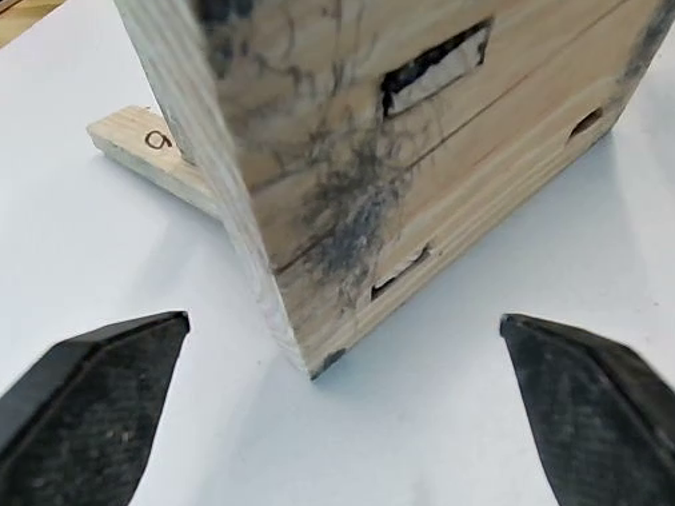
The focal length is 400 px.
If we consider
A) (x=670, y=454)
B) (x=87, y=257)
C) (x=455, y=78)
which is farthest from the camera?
(x=87, y=257)

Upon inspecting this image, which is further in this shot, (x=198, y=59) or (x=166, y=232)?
(x=166, y=232)

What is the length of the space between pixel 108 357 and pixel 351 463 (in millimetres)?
107

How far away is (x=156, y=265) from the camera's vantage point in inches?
8.41

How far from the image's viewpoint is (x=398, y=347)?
0.562 feet

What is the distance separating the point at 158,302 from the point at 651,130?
29.6 cm

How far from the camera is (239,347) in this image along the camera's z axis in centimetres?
17.8

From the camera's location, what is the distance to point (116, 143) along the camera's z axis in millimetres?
249

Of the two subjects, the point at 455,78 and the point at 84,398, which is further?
the point at 455,78

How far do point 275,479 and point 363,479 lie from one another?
32 mm

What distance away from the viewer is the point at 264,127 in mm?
78

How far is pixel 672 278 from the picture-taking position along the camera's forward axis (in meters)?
0.183

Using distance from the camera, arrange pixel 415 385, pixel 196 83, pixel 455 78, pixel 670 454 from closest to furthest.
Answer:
pixel 670 454
pixel 196 83
pixel 455 78
pixel 415 385

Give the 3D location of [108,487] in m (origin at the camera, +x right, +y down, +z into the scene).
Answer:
(-0.038, 0.039, 0.064)

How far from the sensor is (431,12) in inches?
3.54

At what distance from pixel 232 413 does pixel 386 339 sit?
0.233 feet

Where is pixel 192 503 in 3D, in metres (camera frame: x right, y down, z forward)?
(-0.052, 0.090, 0.139)

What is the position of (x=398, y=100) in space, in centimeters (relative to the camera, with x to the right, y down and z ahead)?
(1.4, -3.6, 9.9)

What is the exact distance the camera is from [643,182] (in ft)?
0.729

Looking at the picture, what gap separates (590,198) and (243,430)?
20.7 centimetres

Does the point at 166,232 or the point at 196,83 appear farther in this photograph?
the point at 166,232

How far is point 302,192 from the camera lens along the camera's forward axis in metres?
0.095
